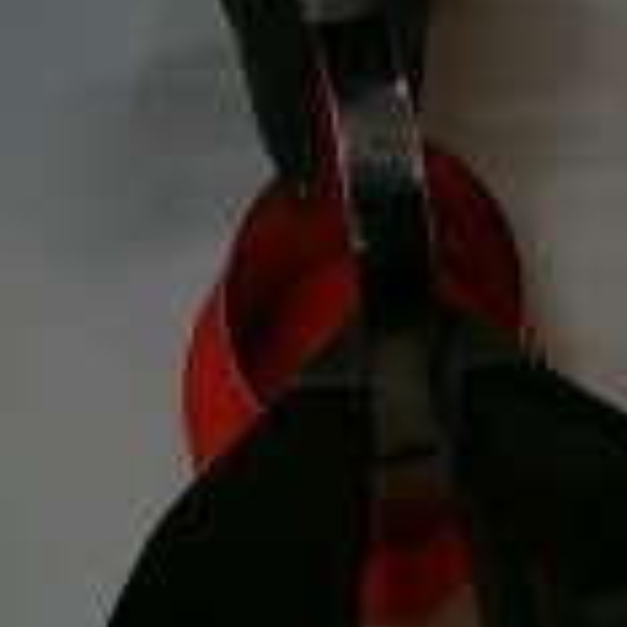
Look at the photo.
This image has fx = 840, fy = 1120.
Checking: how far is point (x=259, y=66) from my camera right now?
16.4 centimetres
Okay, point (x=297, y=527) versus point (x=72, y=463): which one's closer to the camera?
point (x=297, y=527)
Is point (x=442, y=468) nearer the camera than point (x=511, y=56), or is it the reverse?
point (x=442, y=468)
